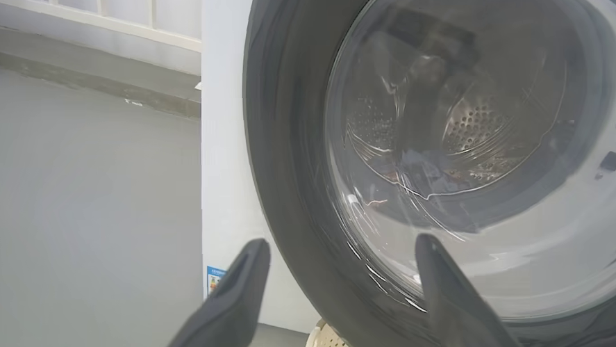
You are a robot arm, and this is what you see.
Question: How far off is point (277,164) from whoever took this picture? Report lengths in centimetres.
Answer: 44.8

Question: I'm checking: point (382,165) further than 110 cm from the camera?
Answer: No.

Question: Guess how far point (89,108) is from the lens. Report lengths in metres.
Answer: 1.147

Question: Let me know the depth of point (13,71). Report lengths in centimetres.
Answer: 121.7

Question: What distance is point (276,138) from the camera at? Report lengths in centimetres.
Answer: 43.6

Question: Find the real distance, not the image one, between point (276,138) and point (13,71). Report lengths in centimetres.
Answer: 122.9

